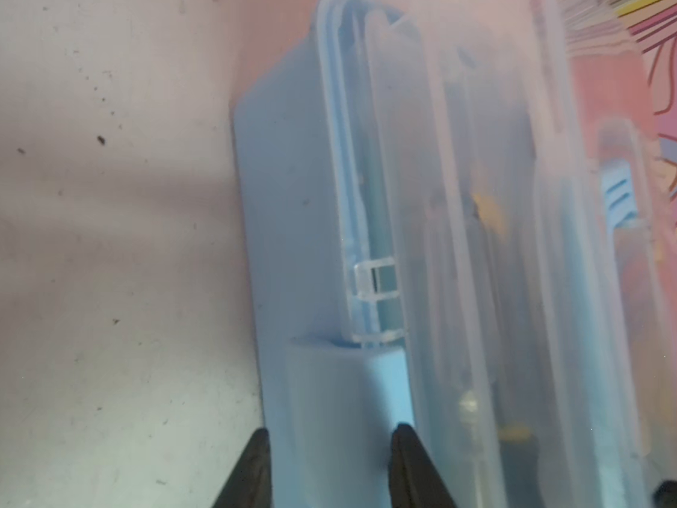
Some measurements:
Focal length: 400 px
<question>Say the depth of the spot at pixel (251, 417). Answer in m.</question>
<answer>Close to 0.170 m.</answer>
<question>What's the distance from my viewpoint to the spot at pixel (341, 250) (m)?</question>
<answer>0.117 m, roughly.</answer>
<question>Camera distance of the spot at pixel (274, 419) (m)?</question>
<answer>Around 0.163 m.</answer>
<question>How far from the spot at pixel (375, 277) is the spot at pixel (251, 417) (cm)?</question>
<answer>Just about 9.0 cm.</answer>
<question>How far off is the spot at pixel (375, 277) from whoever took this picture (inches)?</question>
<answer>That's 4.6 in.</answer>
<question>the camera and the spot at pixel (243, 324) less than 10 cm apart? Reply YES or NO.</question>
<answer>NO</answer>
